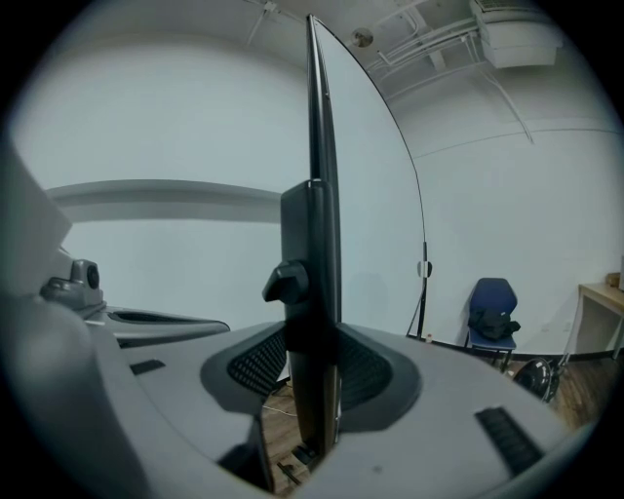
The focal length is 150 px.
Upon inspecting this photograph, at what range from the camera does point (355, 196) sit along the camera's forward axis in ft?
4.505

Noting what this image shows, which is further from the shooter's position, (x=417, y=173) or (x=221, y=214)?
(x=417, y=173)

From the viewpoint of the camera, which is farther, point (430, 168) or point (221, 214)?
point (430, 168)

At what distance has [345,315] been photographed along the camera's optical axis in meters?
1.291

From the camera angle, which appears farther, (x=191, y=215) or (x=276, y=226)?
(x=276, y=226)

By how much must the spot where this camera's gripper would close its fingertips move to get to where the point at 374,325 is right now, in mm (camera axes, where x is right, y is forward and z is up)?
(727, 1456, -854)

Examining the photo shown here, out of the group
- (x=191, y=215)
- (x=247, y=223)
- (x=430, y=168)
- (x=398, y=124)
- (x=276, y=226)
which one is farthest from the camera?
(x=398, y=124)

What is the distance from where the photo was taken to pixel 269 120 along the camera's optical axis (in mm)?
815

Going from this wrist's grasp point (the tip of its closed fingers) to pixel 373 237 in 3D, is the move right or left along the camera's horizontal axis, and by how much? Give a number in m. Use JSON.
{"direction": "right", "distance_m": 0.658}

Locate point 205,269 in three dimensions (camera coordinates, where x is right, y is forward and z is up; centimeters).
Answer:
(-61.0, 71.0, -11.6)

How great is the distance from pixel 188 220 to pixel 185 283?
342 millimetres

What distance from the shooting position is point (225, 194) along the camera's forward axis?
0.778m

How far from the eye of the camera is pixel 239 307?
818 millimetres

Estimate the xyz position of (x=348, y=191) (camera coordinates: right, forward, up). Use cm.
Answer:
(32.1, 130.8, 53.9)

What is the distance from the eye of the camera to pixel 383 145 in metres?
1.624

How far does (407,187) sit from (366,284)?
121.9 centimetres

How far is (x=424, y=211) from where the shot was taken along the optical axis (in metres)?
1.354

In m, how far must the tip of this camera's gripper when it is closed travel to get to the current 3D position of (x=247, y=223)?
0.909

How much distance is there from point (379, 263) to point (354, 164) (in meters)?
1.122

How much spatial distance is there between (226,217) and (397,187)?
179.4cm

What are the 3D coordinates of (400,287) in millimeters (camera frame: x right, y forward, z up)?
(1007, 1553, -460)

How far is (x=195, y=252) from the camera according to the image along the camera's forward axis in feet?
2.236

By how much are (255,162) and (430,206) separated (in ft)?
5.490

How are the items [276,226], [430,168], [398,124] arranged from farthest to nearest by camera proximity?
[398,124] → [430,168] → [276,226]

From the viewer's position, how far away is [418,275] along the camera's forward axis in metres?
1.427

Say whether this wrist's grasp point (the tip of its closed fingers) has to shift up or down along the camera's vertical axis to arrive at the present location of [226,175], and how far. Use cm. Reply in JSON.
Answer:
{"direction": "up", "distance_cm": 44.1}

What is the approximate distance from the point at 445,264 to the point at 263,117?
2034mm
